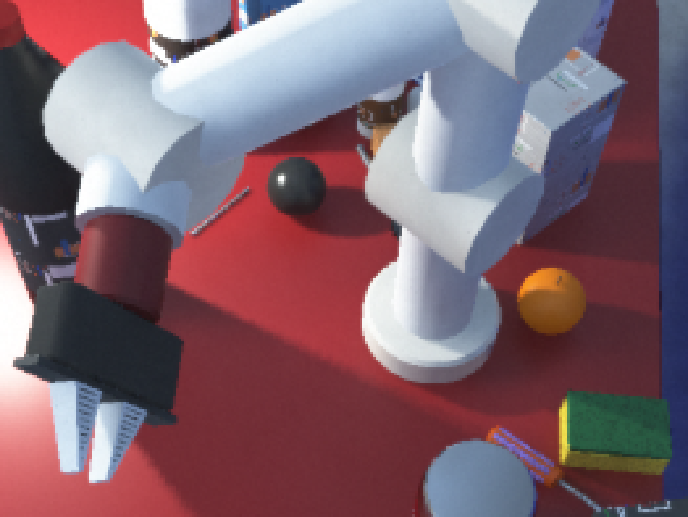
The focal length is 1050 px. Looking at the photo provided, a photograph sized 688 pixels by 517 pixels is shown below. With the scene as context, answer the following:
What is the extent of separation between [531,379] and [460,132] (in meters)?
0.30

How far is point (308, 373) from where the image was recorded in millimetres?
912

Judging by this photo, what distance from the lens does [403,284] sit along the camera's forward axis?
2.834 ft

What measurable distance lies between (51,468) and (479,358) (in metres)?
0.37

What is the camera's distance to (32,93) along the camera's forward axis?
29.05 inches

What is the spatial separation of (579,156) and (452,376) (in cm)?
23.8

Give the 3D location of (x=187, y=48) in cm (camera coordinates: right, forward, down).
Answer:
(-13.8, 94.8, -18.5)

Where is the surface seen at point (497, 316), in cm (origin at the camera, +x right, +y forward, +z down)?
(13.5, 91.5, 5.1)

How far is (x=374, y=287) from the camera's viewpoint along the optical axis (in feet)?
3.04

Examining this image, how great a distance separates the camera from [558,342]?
94.1 cm

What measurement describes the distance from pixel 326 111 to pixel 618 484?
1.354 feet

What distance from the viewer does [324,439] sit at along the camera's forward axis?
0.87m

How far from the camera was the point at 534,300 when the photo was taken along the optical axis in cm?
91.2

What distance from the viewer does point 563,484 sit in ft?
2.77

